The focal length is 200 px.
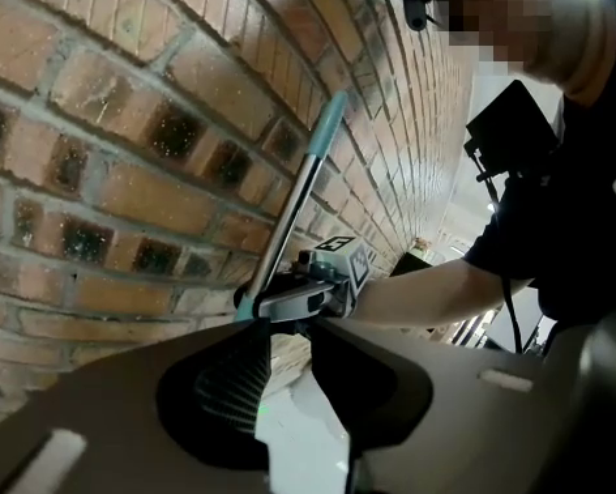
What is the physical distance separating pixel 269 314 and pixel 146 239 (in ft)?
0.485

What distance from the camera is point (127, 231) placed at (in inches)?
5.59

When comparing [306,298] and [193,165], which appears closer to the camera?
[193,165]

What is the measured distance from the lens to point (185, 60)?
9.9 cm

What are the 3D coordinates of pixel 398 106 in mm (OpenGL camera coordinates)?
(215, 313, -365)

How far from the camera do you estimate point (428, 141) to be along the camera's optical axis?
654 millimetres

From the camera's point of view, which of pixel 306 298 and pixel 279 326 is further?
pixel 279 326

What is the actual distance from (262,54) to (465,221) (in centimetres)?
619.2

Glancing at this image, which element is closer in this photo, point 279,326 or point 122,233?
point 122,233

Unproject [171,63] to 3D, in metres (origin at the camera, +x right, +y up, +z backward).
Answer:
(-0.106, 0.142, -0.093)

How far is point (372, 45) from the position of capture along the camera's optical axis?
21.7 cm

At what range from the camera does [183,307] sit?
0.238 m

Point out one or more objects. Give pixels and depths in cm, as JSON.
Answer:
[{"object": "pole", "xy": [298, 196], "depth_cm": 18.8}]

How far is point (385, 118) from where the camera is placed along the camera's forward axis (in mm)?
350

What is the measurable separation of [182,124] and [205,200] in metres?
0.080

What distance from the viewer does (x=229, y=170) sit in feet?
0.612

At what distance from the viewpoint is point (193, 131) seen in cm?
13.9

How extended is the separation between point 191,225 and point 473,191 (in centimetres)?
477.1
